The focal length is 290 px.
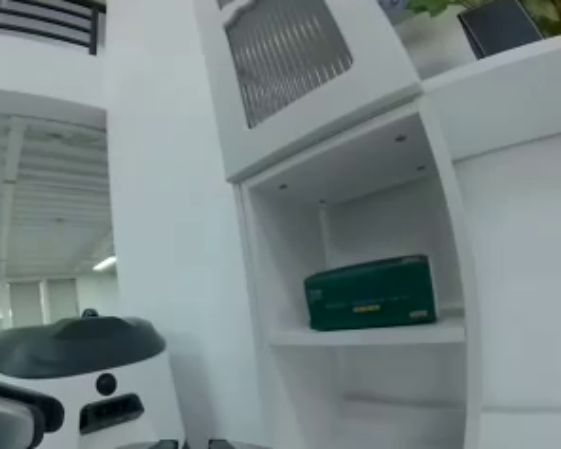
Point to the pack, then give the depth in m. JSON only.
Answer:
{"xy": [372, 290], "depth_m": 0.349}

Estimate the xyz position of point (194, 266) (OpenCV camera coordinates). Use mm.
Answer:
(-286, 135, 927)

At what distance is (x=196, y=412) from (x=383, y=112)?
1010mm

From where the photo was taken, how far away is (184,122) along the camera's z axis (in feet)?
3.398

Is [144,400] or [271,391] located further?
[144,400]

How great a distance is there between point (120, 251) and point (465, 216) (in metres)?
1.451

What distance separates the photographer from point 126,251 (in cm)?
128.0

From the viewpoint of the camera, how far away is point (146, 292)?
1.119 m

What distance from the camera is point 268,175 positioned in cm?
44.6

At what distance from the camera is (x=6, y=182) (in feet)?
6.186

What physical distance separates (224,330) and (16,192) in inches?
118.26

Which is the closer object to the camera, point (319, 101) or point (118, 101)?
point (319, 101)

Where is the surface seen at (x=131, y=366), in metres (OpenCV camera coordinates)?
(-0.351, 0.336, 0.564)

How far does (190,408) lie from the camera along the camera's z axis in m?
0.857

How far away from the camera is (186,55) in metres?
1.067

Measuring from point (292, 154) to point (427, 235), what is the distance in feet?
0.960

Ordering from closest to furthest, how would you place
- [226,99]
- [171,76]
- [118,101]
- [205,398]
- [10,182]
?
[226,99]
[205,398]
[171,76]
[118,101]
[10,182]

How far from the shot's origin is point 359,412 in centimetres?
52.9
